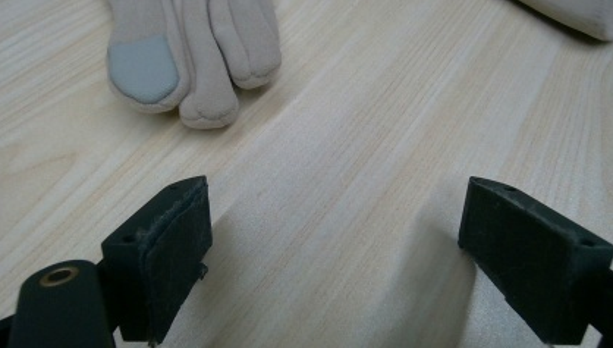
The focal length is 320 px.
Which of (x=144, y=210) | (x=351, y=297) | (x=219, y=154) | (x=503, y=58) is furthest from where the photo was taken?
(x=503, y=58)

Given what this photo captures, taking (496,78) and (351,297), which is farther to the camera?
(496,78)

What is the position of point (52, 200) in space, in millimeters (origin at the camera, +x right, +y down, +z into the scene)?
(-88, 9, 110)

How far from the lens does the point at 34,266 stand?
99mm

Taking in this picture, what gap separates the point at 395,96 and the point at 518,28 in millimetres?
78

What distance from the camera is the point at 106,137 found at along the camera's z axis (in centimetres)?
12.2

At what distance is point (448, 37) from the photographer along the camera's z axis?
149mm

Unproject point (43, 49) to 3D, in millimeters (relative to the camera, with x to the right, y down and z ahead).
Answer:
(-119, -57, 144)

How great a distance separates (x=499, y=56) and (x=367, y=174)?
89mm

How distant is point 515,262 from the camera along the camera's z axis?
0.236 feet

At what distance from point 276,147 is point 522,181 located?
0.297 ft

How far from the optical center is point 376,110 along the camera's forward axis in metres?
0.129

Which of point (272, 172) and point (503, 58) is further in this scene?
point (503, 58)

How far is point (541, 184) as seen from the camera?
4.44 inches

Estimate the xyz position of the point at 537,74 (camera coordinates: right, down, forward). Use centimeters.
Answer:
(10.1, -4.4, 13.8)

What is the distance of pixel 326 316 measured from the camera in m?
0.093

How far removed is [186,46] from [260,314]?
0.335 ft

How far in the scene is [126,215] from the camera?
0.352ft

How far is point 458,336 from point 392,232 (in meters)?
0.035

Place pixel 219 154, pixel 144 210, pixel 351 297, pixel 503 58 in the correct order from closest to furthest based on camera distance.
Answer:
1. pixel 144 210
2. pixel 351 297
3. pixel 219 154
4. pixel 503 58

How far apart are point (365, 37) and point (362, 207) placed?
0.281ft

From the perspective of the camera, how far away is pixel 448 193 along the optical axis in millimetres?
111

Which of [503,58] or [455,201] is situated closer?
[455,201]
